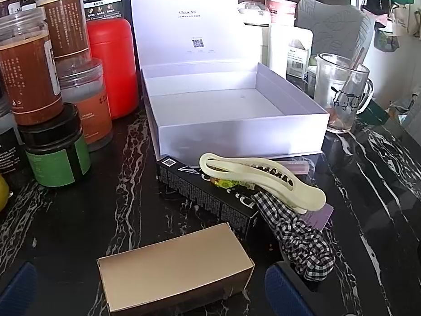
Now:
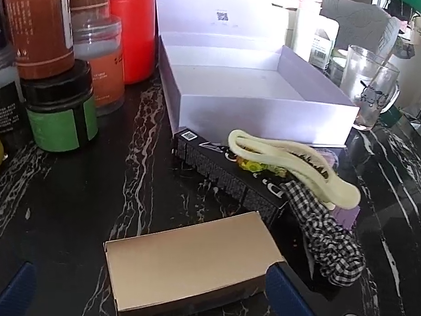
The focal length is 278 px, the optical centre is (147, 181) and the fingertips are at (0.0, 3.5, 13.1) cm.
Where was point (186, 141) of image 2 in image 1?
[167, 167]
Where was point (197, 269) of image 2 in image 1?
[179, 273]
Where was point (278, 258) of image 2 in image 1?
[247, 261]
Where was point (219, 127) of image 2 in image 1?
[198, 151]
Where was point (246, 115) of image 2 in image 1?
[221, 137]
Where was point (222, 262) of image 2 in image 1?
[196, 267]
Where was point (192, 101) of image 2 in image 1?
[171, 131]
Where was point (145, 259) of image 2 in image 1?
[133, 268]
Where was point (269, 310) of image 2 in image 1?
[248, 307]
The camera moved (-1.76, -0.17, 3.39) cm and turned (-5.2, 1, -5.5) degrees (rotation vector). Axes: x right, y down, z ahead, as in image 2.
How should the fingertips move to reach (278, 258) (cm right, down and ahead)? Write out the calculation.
Match in image 1: (247, 261)
Lens distortion: too large to triangulate
Depth by eye: about 14.5 cm
Right of the camera: about 7.6 cm
Down from the camera: about 4.5 cm
Offset = (right, down, depth) - fingertips = (7.6, 4.5, 14.5) - (0.0, 3.5, 13.1) = (7.6, 1.0, 1.4) cm
Between the fingers? no
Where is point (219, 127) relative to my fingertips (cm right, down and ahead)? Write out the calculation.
Match in image 1: (198, 151)
Lens distortion: too large to triangulate
Depth by eye: about 26.7 cm
Right of the camera: about 7.2 cm
Down from the camera: about -5.3 cm
Offset = (right, down, depth) - fingertips = (7.2, -5.3, 26.7) - (0.0, 3.5, 13.1) = (7.2, -8.8, 13.6) cm
Between the fingers? no
